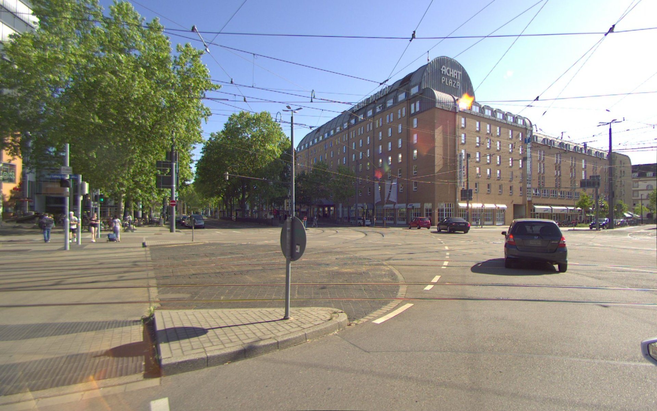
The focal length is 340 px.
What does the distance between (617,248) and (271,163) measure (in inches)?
1661

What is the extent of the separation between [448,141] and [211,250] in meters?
53.1

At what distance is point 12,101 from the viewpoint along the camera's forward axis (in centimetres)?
2344

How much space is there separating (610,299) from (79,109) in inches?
1234

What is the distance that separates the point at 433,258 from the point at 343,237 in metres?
10.3

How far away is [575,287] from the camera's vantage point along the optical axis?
735 cm

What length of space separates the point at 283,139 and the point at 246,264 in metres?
59.1

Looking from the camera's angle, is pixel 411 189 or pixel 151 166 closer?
pixel 151 166

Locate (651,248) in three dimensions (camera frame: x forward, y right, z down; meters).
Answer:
(15.85, 15.07, 1.84)

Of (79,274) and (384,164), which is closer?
(79,274)

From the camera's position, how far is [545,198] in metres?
77.3

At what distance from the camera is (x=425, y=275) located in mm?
8757

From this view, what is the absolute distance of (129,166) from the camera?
111ft

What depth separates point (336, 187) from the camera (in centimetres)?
5645

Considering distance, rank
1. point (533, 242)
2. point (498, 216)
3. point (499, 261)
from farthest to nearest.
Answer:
point (498, 216) → point (499, 261) → point (533, 242)

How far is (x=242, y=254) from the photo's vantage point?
518 inches

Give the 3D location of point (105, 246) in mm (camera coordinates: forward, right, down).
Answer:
(15518, -10376, 1692)

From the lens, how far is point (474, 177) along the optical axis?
205 feet

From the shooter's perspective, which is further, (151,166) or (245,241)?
(151,166)

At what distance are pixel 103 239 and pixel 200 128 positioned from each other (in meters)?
17.9

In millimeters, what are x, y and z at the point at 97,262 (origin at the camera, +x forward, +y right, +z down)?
(10782, -7462, 1688)

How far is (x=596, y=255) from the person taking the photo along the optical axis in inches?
517

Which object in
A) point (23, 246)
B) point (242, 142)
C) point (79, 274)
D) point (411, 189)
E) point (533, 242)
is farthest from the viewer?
point (411, 189)
